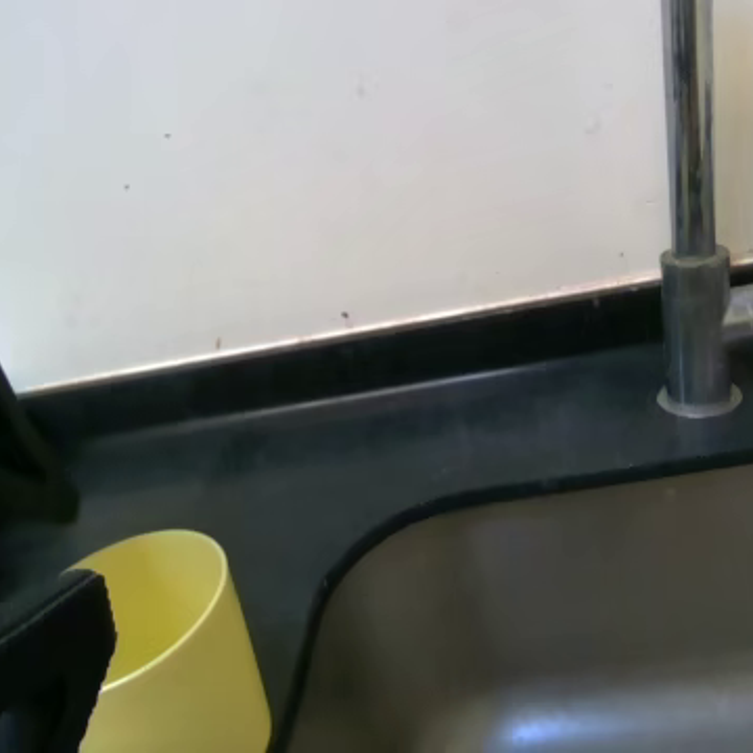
- Which side should I shove the faucet from, left or right, so it slides out of the frame across the more distant side edge?
- right
- Taking image rows numbered from the bottom, is the row of the faucet minus the row of the yellow cup positive or negative?
- positive
- Does `assert z(the faucet) >= z(the yellow cup)` pass, with z the distance along the camera's optical axis?
- yes
- To drag the faucet away from the yellow cup, should I pull it rightward in the picture?
- yes
- If you had to point to where the yellow cup isn't, would you point left or right of centre?
- right
- Which has less clearance from the photo's bottom edge, the faucet or the yellow cup?
- the yellow cup
